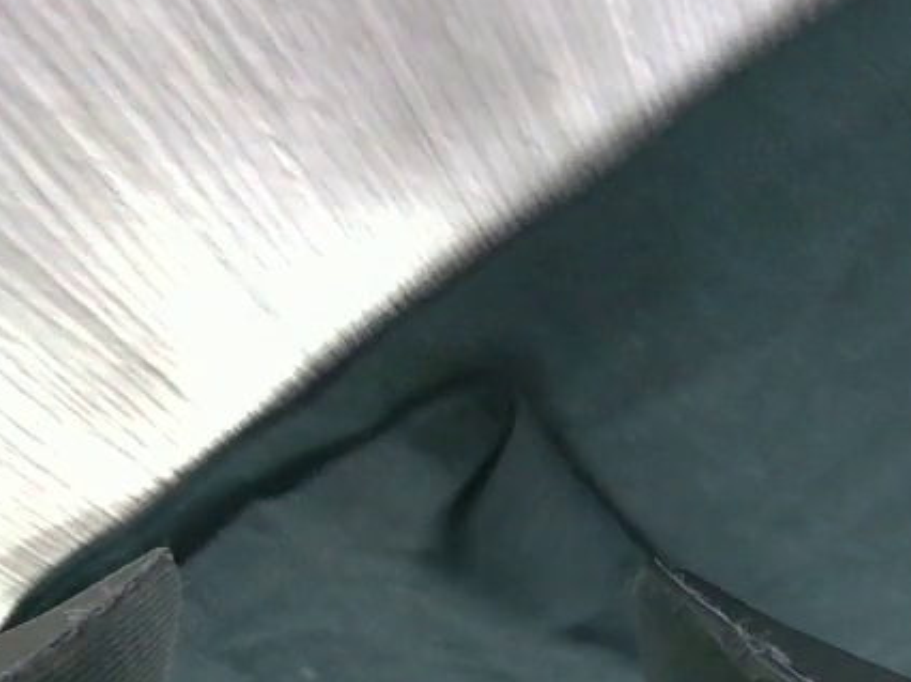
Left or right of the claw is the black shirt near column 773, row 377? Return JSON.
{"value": "right"}
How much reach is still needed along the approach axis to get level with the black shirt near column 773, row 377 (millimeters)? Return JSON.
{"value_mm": 46}
